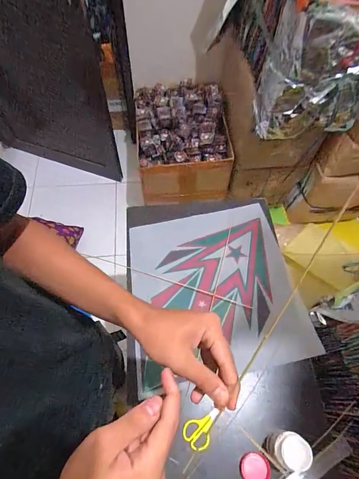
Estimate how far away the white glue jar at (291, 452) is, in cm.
51.2
